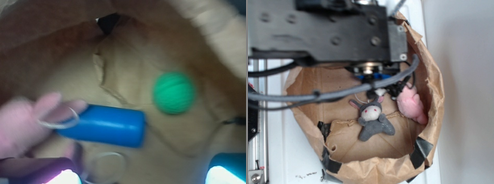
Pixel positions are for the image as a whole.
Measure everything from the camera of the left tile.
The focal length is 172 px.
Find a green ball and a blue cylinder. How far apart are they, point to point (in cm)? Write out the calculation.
Green ball: at (172, 92), depth ≈ 13.9 cm
Blue cylinder: at (105, 125), depth ≈ 13.5 cm
Gap in the image plane ≈ 6.0 cm
Depth gap = 13.9 - 13.5 = 0.4 cm
Straight-line distance = √(gap in the image plane² + depth gap²) = √(6.0² + 0.4²) = 6.0 cm
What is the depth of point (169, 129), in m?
0.17
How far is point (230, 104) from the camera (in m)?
0.15
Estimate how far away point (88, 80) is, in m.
0.16
